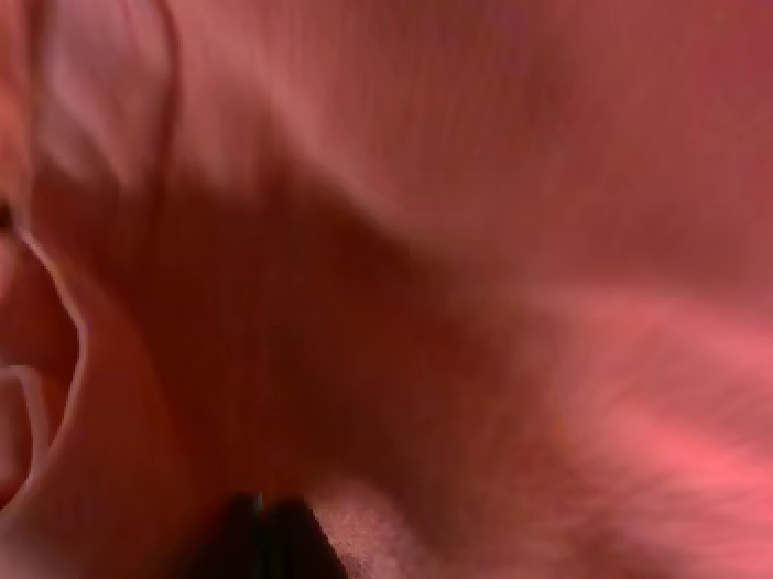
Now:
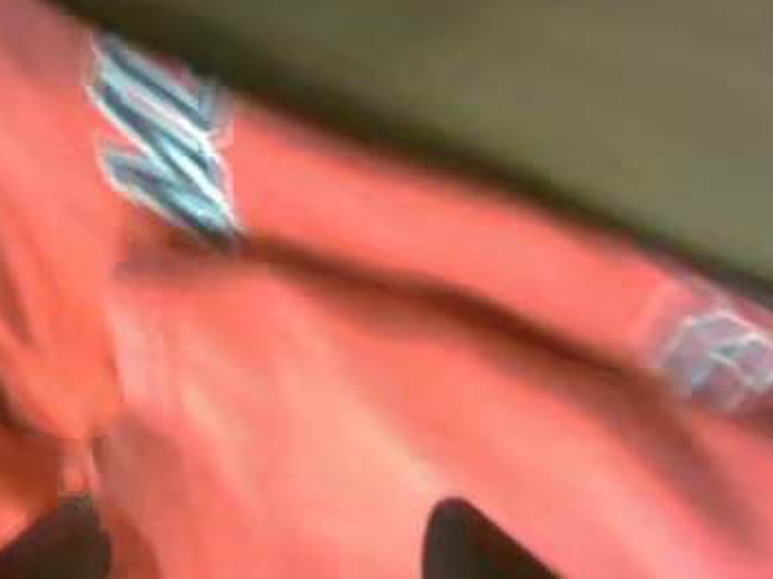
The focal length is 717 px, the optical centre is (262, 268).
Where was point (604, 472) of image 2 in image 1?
out of view
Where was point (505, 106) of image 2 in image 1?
out of view
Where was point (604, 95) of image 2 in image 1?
out of view
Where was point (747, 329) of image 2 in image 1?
out of view
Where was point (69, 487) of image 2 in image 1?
out of view
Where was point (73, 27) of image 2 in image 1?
out of view
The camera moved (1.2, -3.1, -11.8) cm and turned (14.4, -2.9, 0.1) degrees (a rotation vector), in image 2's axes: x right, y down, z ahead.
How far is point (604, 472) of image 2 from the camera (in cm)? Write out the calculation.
Match in image 1: out of view, so can't triangulate
Estimated depth: about 16.4 cm
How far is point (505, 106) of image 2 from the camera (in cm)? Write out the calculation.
Match in image 1: out of view, so can't triangulate
Estimated depth: about 18.5 cm
